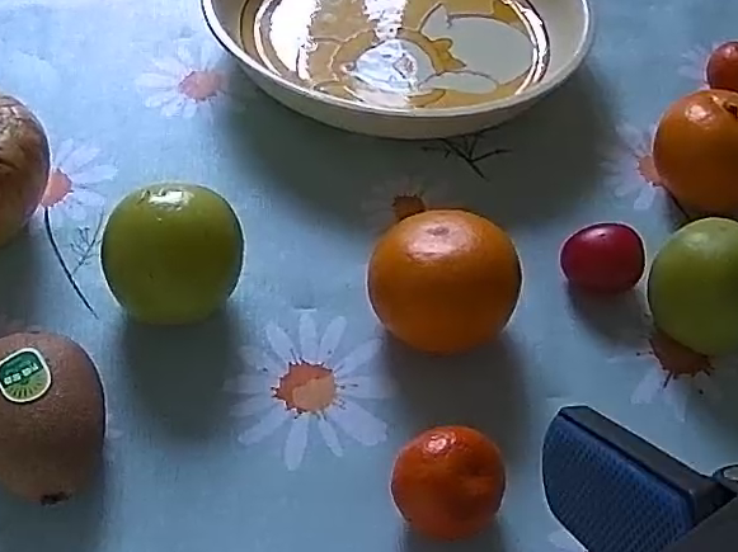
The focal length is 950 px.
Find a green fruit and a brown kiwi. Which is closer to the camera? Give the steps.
Green fruit: at (172, 249), depth ≈ 34.8 cm
Brown kiwi: at (31, 392), depth ≈ 31.3 cm
Depths: 31.3 < 34.8
Answer: brown kiwi
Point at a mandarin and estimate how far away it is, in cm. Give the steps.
Position in the image: (446, 267)
Endpoints: (367, 278), (519, 285)
Apparent size = √((519 − 367)² + (285 − 278)²) = 152 px
Actual size ≈ 5.7 cm
Depth = focal length × actual size / apparent size = 950 × 5.7 / 152 = 35.6 cm
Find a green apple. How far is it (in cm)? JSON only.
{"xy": [714, 273], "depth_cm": 33.2}
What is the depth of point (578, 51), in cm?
43.0
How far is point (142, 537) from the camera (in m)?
0.31
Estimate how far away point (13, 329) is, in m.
0.37
